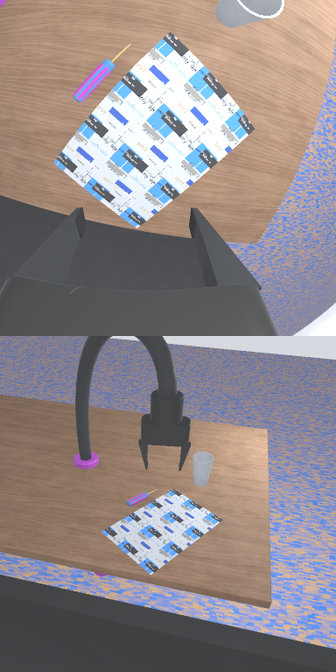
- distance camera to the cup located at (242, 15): 18.1 centimeters
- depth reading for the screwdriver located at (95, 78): 25.7 centimeters
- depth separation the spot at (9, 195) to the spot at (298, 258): 116.0 centimeters
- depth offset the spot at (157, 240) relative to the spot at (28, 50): 59.0 centimeters
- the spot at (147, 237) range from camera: 82.8 centimeters
